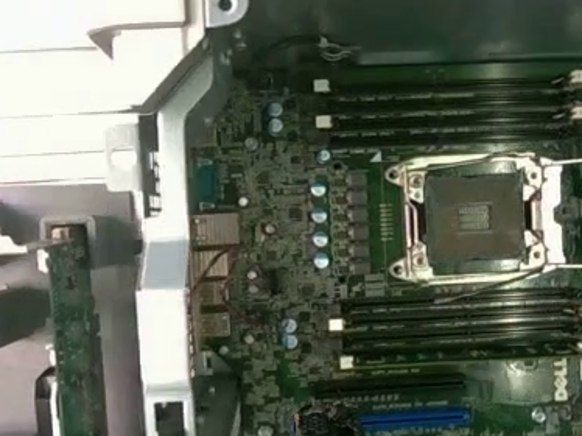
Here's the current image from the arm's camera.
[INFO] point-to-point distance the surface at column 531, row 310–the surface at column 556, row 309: 1.5 centimeters
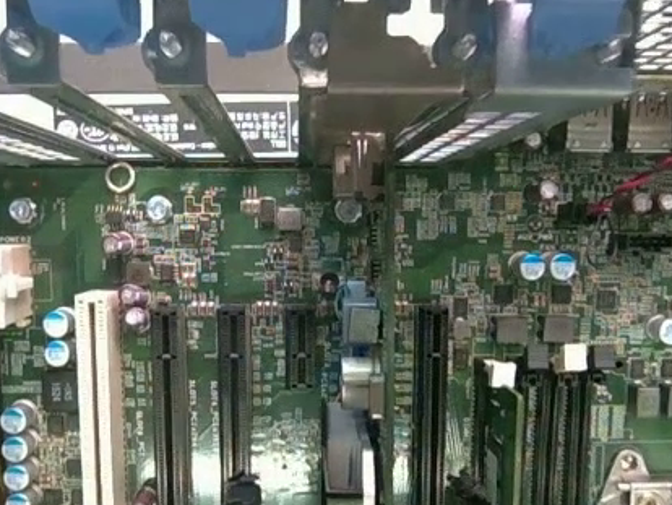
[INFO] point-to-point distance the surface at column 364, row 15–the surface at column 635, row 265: 15.3 centimeters
